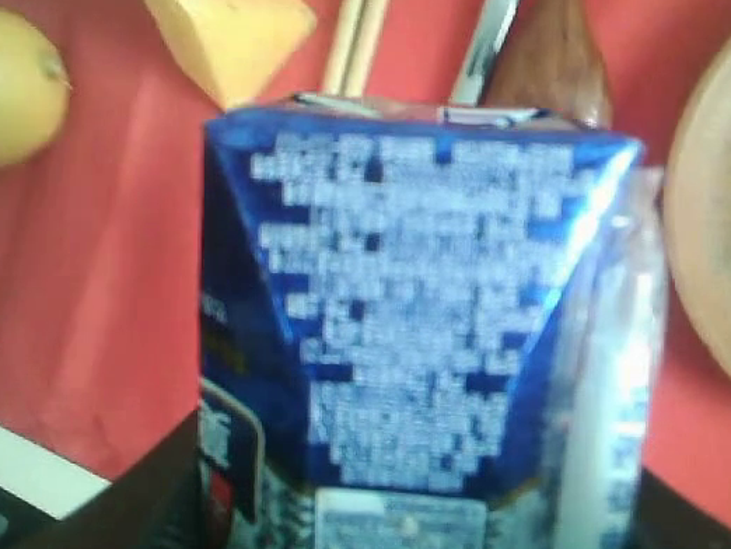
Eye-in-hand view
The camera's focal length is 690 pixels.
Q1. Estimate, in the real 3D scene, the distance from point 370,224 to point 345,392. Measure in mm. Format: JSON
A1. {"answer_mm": 17}

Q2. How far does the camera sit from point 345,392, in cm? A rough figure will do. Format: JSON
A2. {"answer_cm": 7}

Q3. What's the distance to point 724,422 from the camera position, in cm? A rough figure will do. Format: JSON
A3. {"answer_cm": 22}

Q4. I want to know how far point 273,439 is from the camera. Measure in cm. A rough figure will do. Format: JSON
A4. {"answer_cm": 7}

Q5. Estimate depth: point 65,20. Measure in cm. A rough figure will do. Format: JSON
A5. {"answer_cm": 28}

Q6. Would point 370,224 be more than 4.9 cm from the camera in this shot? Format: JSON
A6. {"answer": true}

